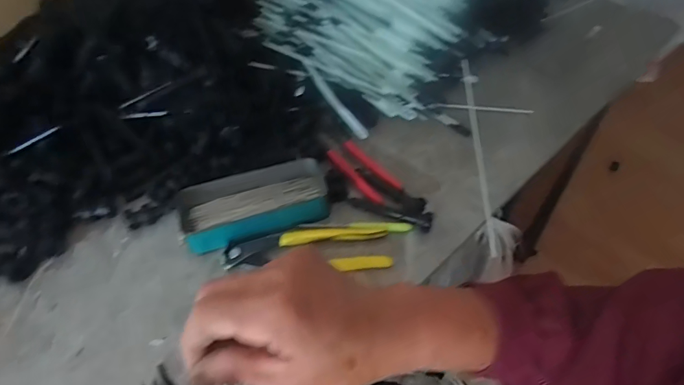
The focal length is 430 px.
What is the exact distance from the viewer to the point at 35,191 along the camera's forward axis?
45.2cm

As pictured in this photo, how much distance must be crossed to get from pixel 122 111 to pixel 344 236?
0.992 ft

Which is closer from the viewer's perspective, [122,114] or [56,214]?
[56,214]

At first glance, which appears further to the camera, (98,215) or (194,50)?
(194,50)

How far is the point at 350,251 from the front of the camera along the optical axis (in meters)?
0.430

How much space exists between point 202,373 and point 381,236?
0.816ft

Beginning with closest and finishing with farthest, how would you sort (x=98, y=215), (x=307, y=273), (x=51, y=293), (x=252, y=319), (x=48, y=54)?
(x=252, y=319) < (x=307, y=273) < (x=51, y=293) < (x=98, y=215) < (x=48, y=54)

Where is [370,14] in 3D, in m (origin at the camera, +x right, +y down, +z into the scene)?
(0.039, -0.239, 0.574)

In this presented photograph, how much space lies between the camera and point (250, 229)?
43.9 centimetres

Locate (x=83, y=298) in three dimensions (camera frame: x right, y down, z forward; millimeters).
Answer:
(-249, 102, 411)

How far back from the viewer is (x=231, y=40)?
54.8cm

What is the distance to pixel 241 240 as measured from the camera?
429mm

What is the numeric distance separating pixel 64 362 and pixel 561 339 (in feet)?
1.270

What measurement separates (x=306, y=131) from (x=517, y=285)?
0.332 metres

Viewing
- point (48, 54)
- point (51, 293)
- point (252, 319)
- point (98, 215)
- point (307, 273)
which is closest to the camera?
point (252, 319)

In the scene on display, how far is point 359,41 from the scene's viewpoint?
1.866 feet

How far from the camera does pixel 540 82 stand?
62.6cm

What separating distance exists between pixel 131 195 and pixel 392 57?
0.358 meters

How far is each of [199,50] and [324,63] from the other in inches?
6.27

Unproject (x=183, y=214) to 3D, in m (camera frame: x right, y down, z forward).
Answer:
(-0.160, 0.022, 0.430)

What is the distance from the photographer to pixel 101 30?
20.97 inches

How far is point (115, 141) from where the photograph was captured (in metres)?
0.490

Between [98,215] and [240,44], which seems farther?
[240,44]
